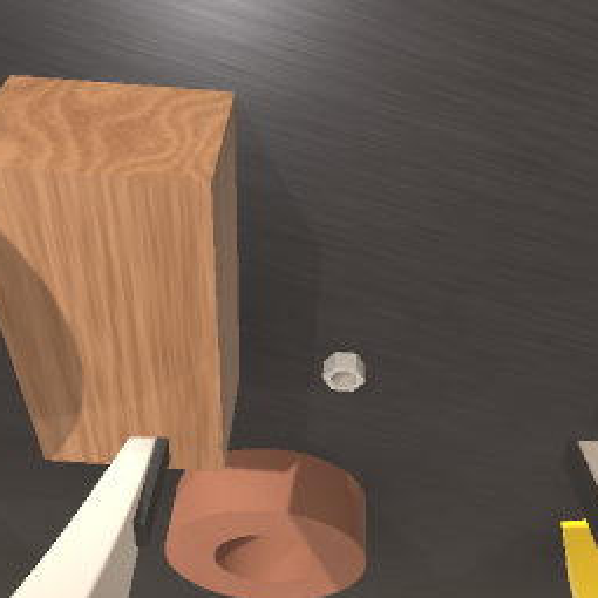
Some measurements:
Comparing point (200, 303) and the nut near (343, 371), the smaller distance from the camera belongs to point (200, 303).
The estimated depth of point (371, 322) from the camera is 18.3 cm.
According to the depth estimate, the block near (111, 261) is 13.2 cm from the camera.
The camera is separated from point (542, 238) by 15.8 cm.
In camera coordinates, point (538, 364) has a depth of 19.1 cm.
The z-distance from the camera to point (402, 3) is 11.8 cm.
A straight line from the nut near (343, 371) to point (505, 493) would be 8.1 cm long.
